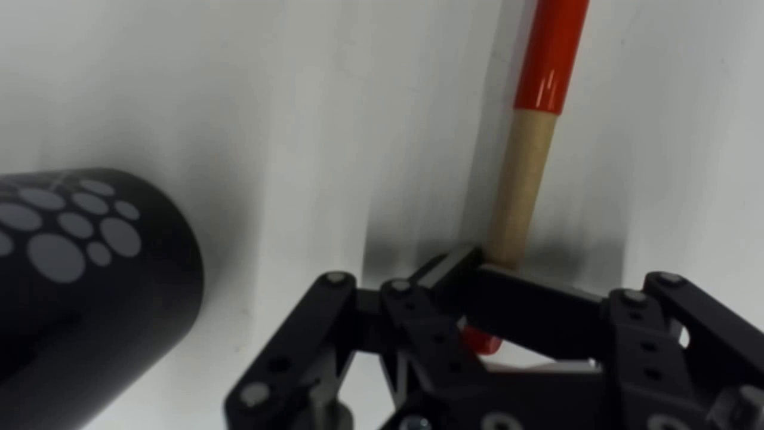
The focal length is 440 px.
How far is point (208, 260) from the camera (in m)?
0.17
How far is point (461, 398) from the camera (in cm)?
8.1
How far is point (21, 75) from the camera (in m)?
0.17
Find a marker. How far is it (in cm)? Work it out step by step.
Position in the image: (524, 186)
Edge pixels: (511, 125), (553, 135)
Apparent size = √((553 − 511)² + (135 − 125)²) = 43 px
Physical size ≈ 1.3 cm
Distance = focal length × physical size / apparent size = 440 × 1.3 / 43 = 13.3 cm
